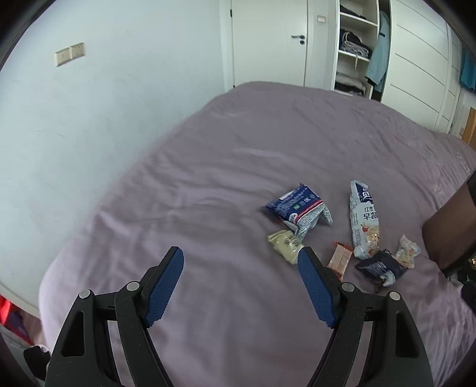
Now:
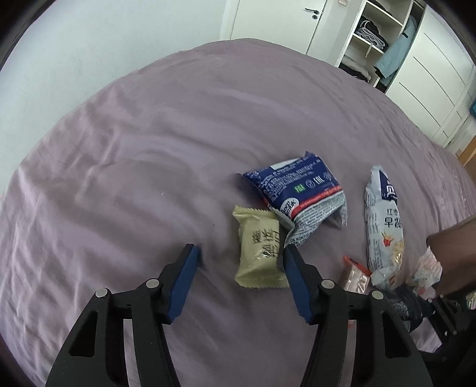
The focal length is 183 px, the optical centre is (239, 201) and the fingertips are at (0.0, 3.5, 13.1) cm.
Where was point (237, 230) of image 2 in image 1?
[270, 238]
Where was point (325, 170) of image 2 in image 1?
[310, 193]
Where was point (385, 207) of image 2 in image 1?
[363, 207]
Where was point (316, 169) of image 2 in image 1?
[305, 194]
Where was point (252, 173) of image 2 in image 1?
[270, 204]
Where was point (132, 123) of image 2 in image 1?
[192, 181]
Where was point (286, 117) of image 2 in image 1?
[288, 162]
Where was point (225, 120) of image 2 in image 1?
[250, 173]
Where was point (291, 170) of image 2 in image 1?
[291, 197]
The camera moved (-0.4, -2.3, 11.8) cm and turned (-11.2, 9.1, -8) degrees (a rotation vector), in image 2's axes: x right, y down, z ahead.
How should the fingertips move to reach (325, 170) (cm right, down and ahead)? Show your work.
In image 1: (310, 193)
Lens distortion: small
Corrected for the turn = (310, 193) rotated by (11.2, -9.1, 8) degrees = (282, 166)
Parallax in x = 282 − 325 = -43 px
Pixels from centre = 282 − 239 = 43 px
Depth = (focal length × move right − pixels from centre × move ahead) ÷ parallax = (183 × (-0.4) − 43 × 11.8) ÷ (-43) = (-73.2 − 507.4) ÷ (-43) = -580.6 ÷ (-43) = 13.5 cm
Right of the camera ≈ 6.9 cm
Down from the camera ≈ -2.5 cm
From the fingertips = (right, down, depth) − fingertips = (6.9, -2.5, 13.5) − (0.0, 3.5, 13.1) = (6.9, -6.0, 0.4) cm
Between the fingers? no
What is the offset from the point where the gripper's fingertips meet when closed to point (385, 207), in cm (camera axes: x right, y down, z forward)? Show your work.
In image 1: (363, 207)
Lens distortion: too large to triangulate
Depth by eye ≈ 15.4 cm
Right of the camera ≈ 16.1 cm
Down from the camera ≈ 0.8 cm
From the fingertips = (right, down, depth) − fingertips = (16.1, 0.8, 15.4) − (0.0, 3.5, 13.1) = (16.1, -2.7, 2.3) cm
Between the fingers? no
